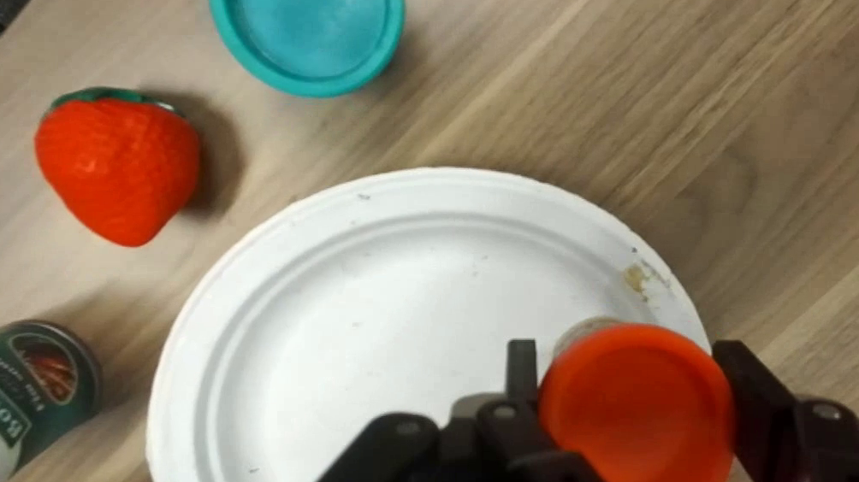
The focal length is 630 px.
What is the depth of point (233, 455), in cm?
25.0
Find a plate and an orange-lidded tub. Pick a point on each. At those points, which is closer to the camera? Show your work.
Plate: pixel (364, 322), depth: about 24.6 cm
Orange-lidded tub: pixel (638, 420), depth: about 15.2 cm
Comparison: 15.2 < 24.6
Answer: orange-lidded tub
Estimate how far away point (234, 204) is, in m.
0.232
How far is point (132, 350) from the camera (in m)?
0.243
